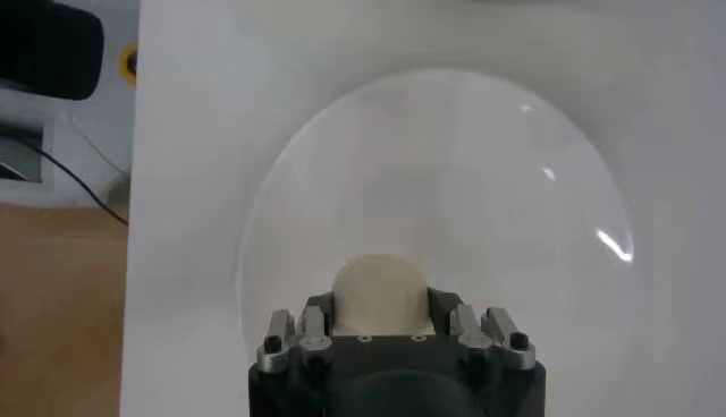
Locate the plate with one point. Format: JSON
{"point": [454, 170]}

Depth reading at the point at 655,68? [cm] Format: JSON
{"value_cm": 34.8}

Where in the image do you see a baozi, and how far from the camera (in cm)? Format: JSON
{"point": [380, 281], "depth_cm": 22.8}

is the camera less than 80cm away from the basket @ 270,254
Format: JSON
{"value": null}

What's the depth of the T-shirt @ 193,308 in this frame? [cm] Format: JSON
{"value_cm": null}

